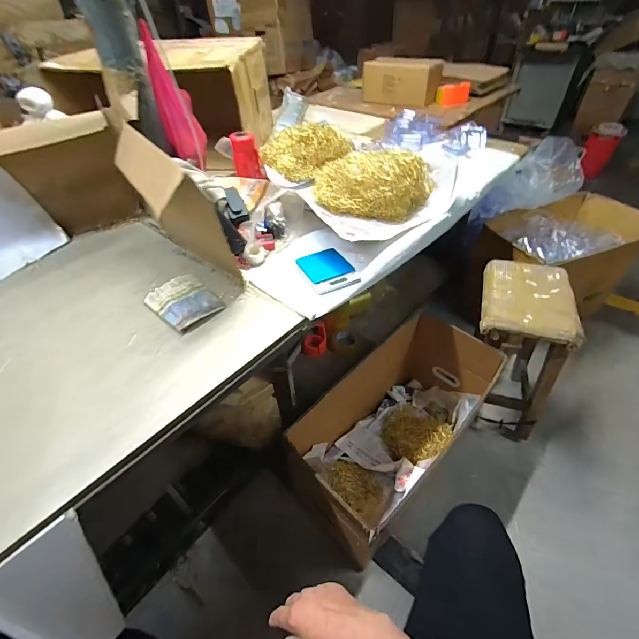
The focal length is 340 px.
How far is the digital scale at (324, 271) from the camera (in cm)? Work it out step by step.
Opposite edges: (295, 260), (360, 280)
True size ≈ 14.8 cm
Size in the image = √((360 − 295)² + (280 − 260)²) = 68 px
Depth = focal length × true size ÷ size in the image = 340 × 14.8 ÷ 68 = 74.0 cm
